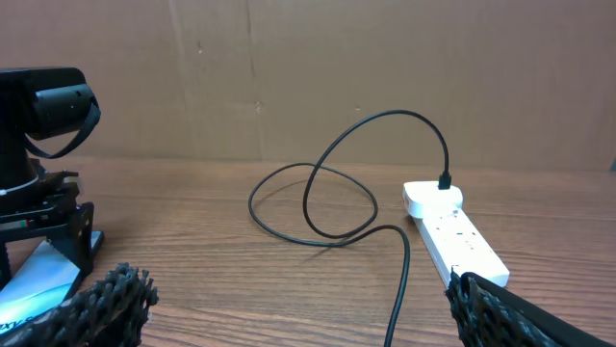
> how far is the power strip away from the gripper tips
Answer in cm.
31.2 centimeters.
